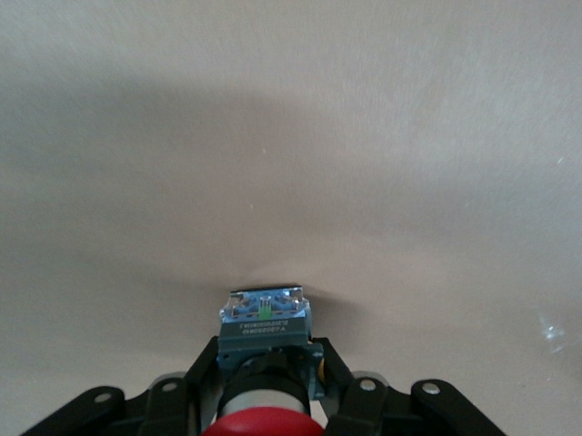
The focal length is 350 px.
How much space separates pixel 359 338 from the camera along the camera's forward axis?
0.565ft

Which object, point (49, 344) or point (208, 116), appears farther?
point (49, 344)

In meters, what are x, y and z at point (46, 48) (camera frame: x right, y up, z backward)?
(-0.090, 0.063, -0.128)

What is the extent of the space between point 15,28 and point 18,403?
6.77 inches

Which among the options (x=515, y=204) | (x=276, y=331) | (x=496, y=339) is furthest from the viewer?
(x=496, y=339)

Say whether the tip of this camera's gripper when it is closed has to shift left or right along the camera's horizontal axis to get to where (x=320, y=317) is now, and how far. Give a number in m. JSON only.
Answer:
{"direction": "right", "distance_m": 0.023}

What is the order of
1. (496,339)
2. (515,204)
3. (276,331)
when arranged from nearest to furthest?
(276,331) < (515,204) < (496,339)

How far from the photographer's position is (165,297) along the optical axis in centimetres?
16.1

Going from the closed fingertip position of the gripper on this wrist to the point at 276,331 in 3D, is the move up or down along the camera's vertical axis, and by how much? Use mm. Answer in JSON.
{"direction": "up", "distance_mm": 22}

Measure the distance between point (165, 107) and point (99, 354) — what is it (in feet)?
0.399

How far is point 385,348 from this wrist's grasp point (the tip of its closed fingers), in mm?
57

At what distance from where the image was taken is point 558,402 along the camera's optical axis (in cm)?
19.1

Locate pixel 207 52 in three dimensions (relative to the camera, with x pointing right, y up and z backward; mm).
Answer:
(-32, 63, -130)

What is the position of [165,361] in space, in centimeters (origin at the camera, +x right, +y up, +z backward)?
(-6.3, -6.9, -17.2)

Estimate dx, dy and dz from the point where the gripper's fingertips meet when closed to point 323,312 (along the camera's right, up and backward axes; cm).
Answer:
(2.4, 2.0, -0.2)

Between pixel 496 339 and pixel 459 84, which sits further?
pixel 496 339

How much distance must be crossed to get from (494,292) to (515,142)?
7.0 cm

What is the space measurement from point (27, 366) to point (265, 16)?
192 mm

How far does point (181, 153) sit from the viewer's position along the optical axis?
0.141 m

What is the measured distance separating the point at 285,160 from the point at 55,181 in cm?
9.4

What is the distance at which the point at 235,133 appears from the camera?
0.140 m

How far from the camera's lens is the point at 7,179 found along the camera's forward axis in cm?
14.1

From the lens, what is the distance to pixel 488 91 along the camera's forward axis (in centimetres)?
13.9

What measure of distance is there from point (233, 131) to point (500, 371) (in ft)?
0.589

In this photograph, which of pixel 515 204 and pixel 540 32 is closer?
pixel 540 32

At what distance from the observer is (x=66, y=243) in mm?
151

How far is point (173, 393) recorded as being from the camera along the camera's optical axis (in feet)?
0.364
